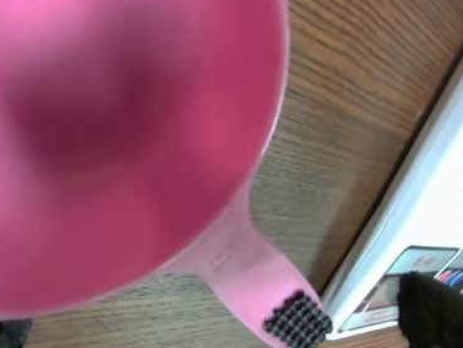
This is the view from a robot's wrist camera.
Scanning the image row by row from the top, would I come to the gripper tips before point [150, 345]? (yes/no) yes
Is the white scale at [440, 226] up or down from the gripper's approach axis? down
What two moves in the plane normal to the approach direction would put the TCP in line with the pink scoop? left by 3.4 cm; up by 5.3 cm
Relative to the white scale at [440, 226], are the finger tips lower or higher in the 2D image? lower
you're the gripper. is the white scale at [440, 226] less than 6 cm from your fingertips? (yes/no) no
